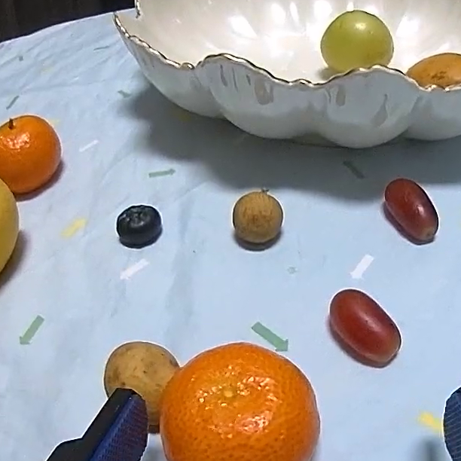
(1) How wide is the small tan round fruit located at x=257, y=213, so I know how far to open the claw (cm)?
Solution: 2.1 centimeters
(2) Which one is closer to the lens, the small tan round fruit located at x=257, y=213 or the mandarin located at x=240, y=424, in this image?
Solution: The mandarin
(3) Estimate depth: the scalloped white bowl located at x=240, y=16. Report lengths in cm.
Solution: 34.9 centimeters
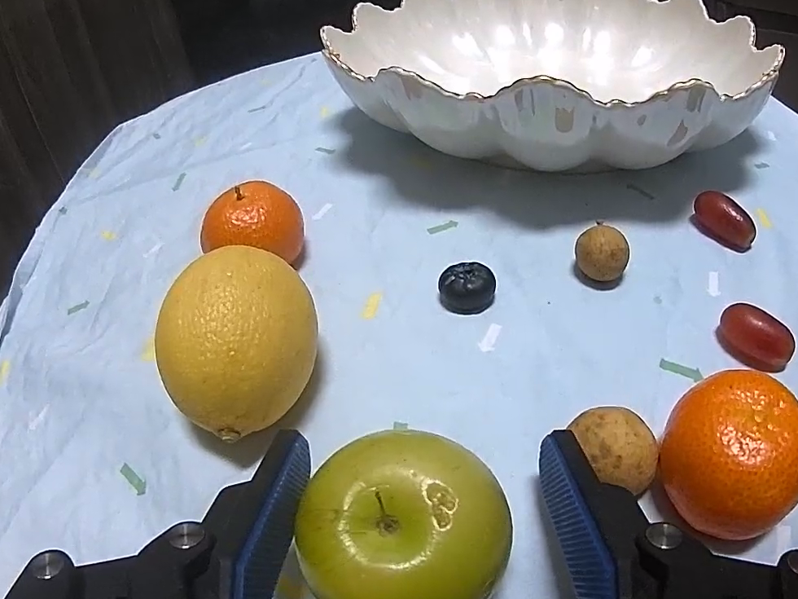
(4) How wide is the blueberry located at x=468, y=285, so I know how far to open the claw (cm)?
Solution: 2.1 centimeters
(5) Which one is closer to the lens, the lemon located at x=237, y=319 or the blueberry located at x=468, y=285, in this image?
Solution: The lemon
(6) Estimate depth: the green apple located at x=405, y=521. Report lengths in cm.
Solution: 9.2 centimeters
